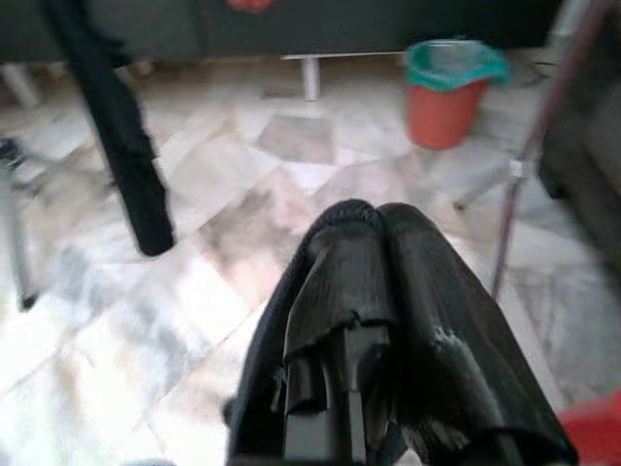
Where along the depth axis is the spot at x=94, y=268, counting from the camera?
About 100.2 cm

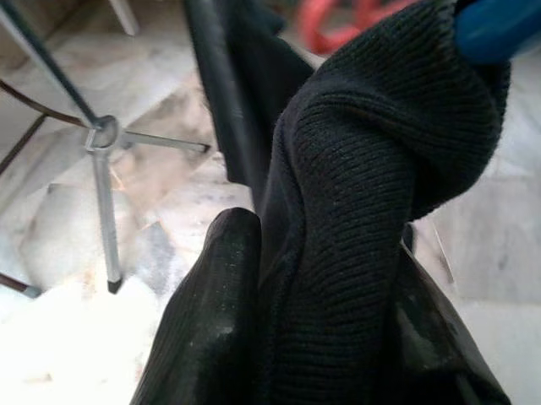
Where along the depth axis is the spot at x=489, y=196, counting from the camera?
About 83.0 cm

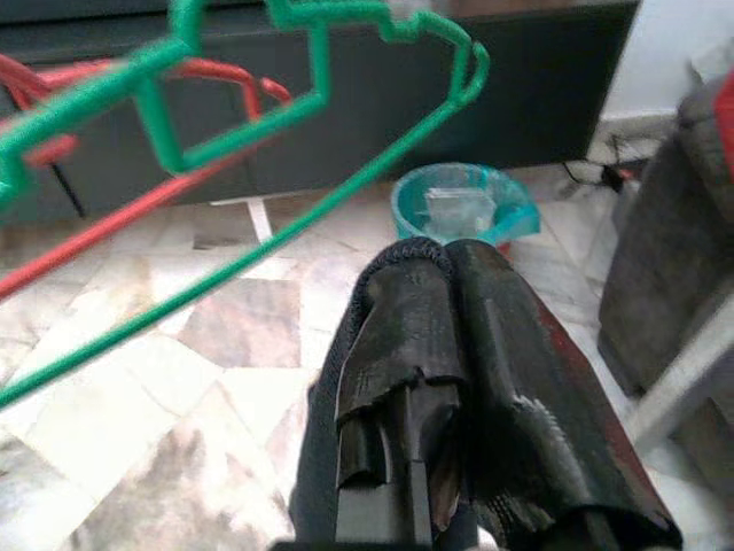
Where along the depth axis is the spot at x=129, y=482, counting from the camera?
About 79.4 cm

